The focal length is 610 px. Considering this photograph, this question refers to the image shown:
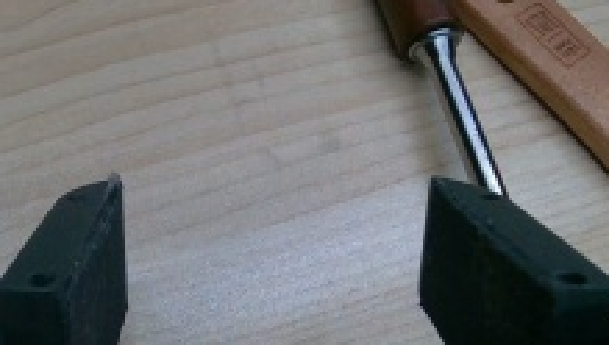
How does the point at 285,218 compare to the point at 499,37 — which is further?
the point at 499,37

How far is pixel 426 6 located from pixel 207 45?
5.8 cm

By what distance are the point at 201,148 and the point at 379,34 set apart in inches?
2.50

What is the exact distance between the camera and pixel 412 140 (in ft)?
0.538

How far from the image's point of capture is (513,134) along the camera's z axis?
17.2 cm

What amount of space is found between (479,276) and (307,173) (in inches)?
2.77

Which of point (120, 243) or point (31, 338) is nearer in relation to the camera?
point (31, 338)

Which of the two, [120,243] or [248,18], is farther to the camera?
[248,18]

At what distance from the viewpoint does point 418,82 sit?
17.3 cm

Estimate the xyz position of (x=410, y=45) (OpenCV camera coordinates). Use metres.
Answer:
(0.027, -0.033, 0.165)

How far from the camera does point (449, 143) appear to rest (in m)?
0.166

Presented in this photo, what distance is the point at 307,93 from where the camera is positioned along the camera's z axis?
163 millimetres

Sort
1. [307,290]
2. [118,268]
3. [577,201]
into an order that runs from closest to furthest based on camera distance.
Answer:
[118,268], [307,290], [577,201]

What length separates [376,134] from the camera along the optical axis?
16.2cm

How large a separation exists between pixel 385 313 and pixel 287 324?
0.023m

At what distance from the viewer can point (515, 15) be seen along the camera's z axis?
180 millimetres

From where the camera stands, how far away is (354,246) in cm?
14.7

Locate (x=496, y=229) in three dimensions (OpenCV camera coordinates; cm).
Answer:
(2.6, 0.8, 8.7)

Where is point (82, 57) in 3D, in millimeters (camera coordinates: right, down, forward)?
(-58, -30, 151)

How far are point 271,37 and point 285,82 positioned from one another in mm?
15

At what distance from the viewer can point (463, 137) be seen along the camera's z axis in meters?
0.154

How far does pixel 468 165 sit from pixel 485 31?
4.7 cm

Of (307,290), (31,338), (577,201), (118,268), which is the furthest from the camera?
(577,201)
